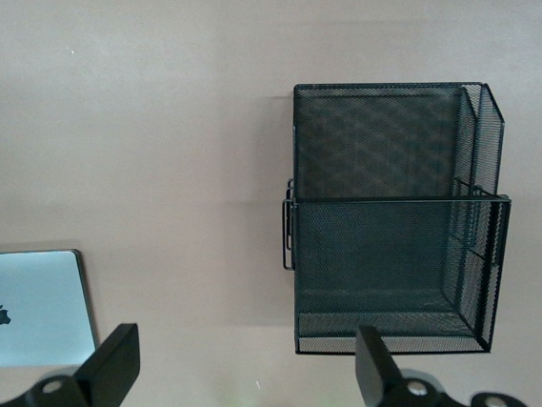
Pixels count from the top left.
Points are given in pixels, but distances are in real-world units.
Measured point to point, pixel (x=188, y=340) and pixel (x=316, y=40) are 53 cm apart.
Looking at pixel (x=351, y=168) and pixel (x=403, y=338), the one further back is pixel (x=351, y=168).
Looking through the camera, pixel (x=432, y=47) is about 51 cm away.
